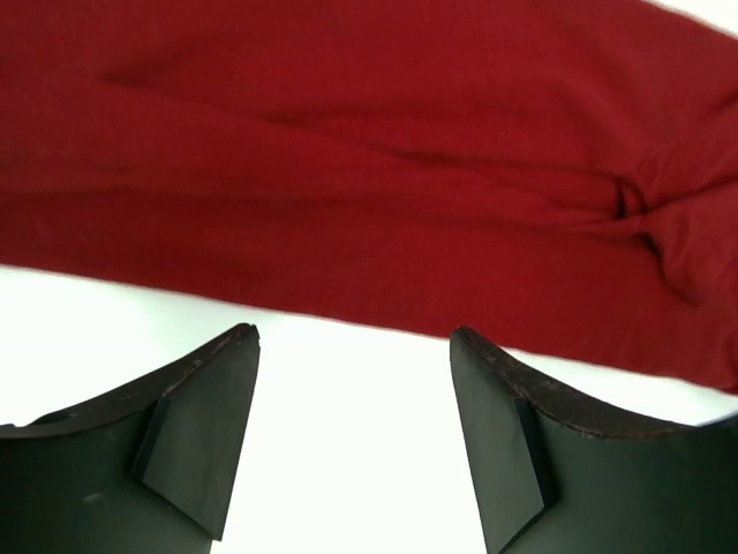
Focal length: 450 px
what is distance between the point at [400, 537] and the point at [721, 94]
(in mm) 382
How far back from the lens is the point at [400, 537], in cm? 30
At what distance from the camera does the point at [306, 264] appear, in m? 0.24
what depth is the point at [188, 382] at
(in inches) 4
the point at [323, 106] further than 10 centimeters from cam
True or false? true
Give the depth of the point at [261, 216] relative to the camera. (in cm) 22
